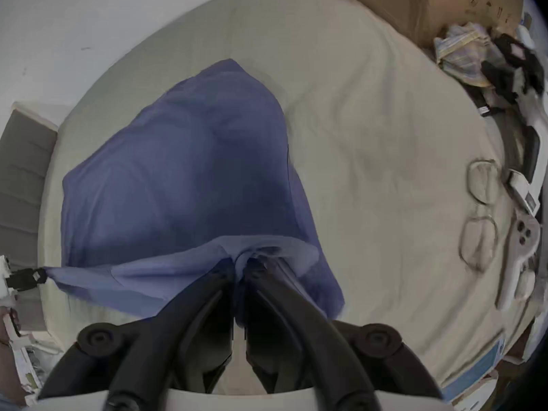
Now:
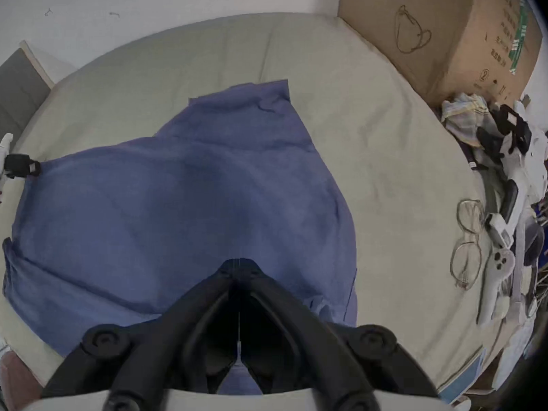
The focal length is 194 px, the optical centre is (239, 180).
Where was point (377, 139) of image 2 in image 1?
[355, 109]
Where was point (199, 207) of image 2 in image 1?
[189, 222]
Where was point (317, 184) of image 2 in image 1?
[286, 180]
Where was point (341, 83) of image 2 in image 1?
[308, 50]
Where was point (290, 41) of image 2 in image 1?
[252, 17]
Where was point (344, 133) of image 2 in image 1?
[315, 113]
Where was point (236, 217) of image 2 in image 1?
[217, 227]
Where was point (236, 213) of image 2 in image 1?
[216, 224]
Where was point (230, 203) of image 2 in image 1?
[210, 215]
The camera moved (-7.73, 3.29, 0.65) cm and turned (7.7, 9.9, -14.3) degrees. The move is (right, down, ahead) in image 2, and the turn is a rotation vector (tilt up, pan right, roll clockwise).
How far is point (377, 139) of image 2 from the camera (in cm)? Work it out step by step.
In image 1: (355, 109)
Lens distortion: too large to triangulate
Depth by eye: about 23.2 cm
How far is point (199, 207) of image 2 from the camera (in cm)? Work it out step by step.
In image 1: (189, 222)
Lens distortion: small
Corrected for the turn = (189, 222) rotated by (-7.7, -9.9, 14.3) degrees = (135, 234)
Parallax in x = 135 - 199 = -64 px
Pixels from centre = 135 - 239 = -104 px
Depth = (focal length * move right - pixels from centre * move ahead) / parallax = (194 * (-7.73) - (-104) * 0.65) / (-64) = (-1499.62 - (-67.6)) / (-64) = -1432.02 / (-64) = 22.4 cm
